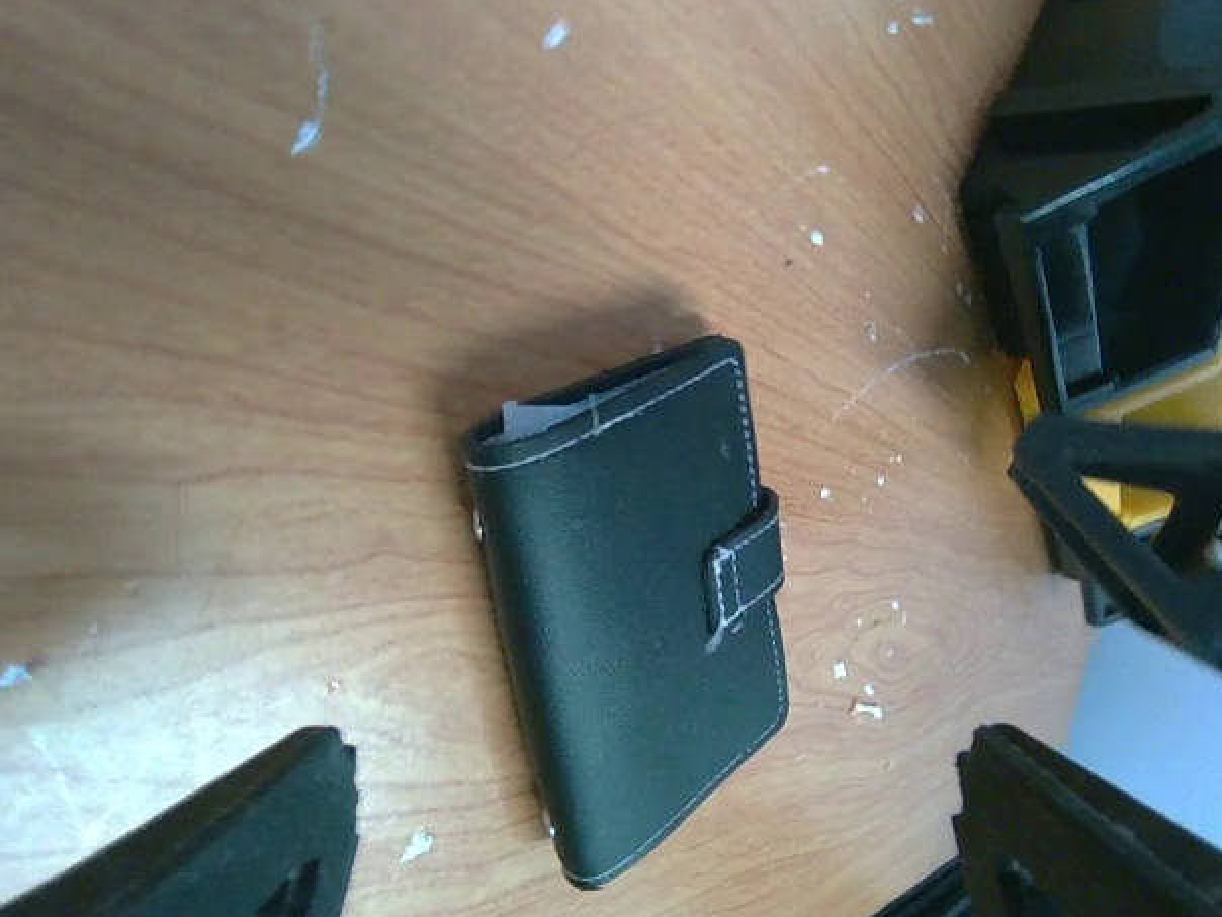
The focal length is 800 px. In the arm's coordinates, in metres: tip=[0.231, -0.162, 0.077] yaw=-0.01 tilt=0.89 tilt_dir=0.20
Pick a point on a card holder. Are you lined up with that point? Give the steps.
Card holder: at (628, 517)
Spot straight below the gripper: (360, 623)
Offset right in the picture ≈ 0.046 m
Offset up in the picture ≈ 0.012 m
Picture right, in the arm's axes = (cos(yaw), sin(yaw)) = (cos(-0.01), sin(-0.01)) = (1.000, -0.010)
Picture up, in the arm's axes = (-sin(yaw), cos(yaw)) = (0.010, 1.000)
Move = offset right × picture right + offset up × picture up = 0.046 × (1.000, -0.010) + 0.012 × (0.010, 1.000) = (0.046, 0.012) m
Goal = tip + move = (0.231, -0.162) + (0.046, 0.012) = (0.277, -0.150) m
Length of the move = √(0.046² + 0.012²) = 0.048 m
Lined up (within 0.02 m)? 0.048 ≥ 0.02, so no
